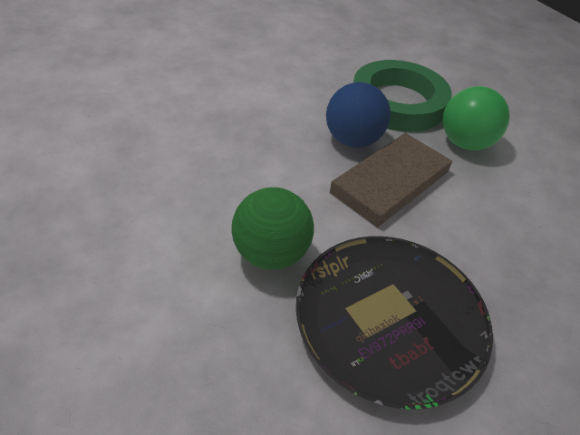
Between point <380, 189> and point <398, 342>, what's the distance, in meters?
0.151 m.
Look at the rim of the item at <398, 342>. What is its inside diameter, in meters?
0.145 m.
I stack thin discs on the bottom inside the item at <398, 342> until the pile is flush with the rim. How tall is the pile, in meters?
0.011 m.
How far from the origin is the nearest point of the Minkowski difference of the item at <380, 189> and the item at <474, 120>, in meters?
0.026 m.
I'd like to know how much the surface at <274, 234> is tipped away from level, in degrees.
49°.
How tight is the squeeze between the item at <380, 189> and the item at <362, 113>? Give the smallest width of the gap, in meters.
0.010 m.
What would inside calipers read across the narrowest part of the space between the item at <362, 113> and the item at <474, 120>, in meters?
0.060 m.
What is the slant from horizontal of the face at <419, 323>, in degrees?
0°.
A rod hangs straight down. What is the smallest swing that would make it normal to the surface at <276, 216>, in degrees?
25°.
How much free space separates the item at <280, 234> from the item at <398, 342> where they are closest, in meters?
0.009 m.
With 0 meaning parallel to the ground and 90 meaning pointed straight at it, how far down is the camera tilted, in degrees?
47°.
